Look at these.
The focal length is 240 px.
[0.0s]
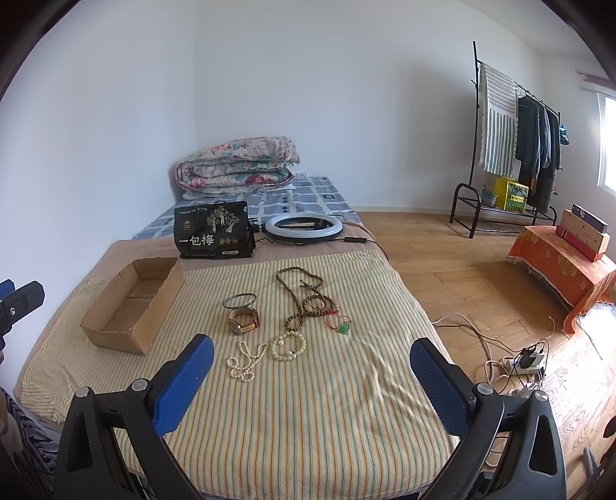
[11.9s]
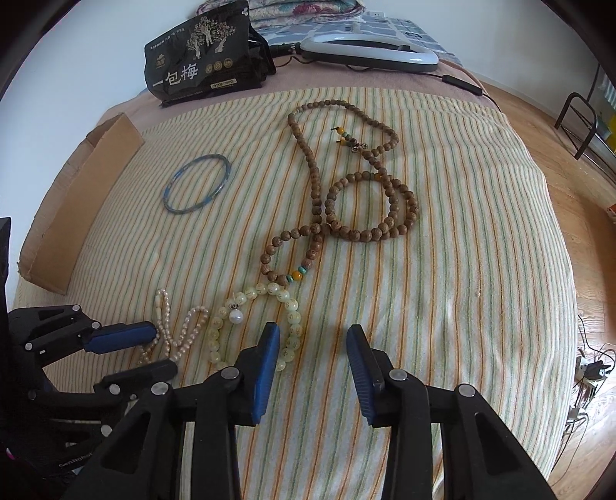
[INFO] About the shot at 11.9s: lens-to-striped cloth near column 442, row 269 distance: 132 mm
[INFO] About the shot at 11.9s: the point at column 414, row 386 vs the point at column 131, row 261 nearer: The point at column 414, row 386
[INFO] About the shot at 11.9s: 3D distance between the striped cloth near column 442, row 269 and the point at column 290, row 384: 114 mm
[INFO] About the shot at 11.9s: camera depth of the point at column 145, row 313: 147 mm
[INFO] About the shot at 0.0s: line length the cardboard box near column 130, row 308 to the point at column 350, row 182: 1762 mm
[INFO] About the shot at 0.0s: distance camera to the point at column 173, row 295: 464 mm
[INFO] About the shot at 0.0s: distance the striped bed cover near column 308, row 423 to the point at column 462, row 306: 944 mm
